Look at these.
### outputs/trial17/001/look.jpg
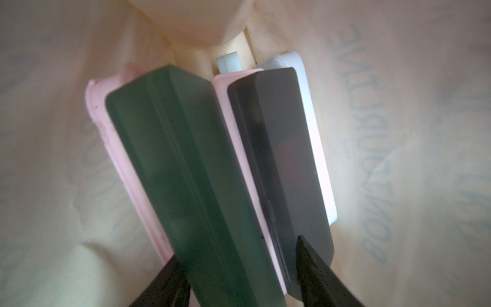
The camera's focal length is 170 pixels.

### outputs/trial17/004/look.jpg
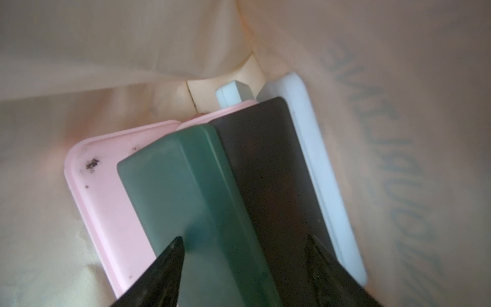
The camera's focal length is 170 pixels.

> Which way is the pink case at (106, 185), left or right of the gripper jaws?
left
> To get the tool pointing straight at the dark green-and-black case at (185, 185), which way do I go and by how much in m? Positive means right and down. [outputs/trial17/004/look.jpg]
-0.03, -0.03
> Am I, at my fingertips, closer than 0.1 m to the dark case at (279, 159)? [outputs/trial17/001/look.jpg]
yes
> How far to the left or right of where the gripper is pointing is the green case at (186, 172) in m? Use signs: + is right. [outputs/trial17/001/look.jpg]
-0.02
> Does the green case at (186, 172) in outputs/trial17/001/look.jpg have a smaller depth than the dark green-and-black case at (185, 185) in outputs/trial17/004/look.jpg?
yes
